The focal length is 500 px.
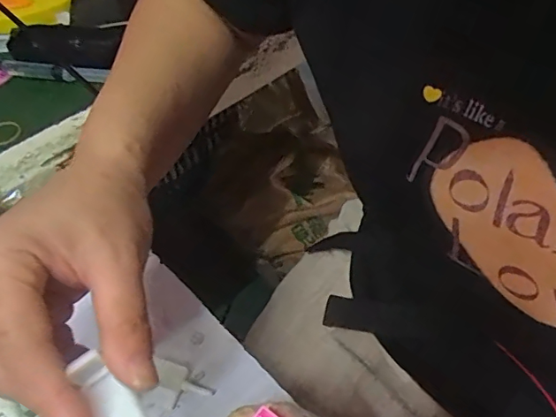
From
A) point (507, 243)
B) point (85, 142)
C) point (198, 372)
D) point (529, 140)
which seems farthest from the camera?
point (198, 372)

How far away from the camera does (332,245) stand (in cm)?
44.4

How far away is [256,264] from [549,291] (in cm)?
86.0

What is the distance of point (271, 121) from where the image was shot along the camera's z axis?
890 mm

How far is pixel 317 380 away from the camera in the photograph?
1.256 feet

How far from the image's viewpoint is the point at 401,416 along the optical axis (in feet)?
1.158

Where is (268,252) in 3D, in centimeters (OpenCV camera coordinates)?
(-2.0, 8.9, 103.0)

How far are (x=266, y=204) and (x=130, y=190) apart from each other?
701 mm

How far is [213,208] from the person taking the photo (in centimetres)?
90.5

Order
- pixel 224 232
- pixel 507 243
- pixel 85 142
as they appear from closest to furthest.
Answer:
pixel 507 243
pixel 85 142
pixel 224 232

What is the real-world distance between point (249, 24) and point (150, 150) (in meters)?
0.117

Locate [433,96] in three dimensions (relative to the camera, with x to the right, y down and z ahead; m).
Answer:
(0.065, -0.047, 0.212)

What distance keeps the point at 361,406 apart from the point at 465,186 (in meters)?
0.229

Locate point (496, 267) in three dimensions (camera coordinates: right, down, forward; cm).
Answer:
(9.6, 2.6, 22.1)

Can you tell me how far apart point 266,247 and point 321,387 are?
2.116 feet

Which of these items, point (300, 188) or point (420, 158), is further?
point (300, 188)

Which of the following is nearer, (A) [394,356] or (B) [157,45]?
(B) [157,45]

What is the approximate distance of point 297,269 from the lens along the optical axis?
47.7 cm

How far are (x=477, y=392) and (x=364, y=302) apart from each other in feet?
0.327

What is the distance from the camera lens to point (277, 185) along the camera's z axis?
3.031ft

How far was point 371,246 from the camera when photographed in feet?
1.323

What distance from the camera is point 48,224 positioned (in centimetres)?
21.0
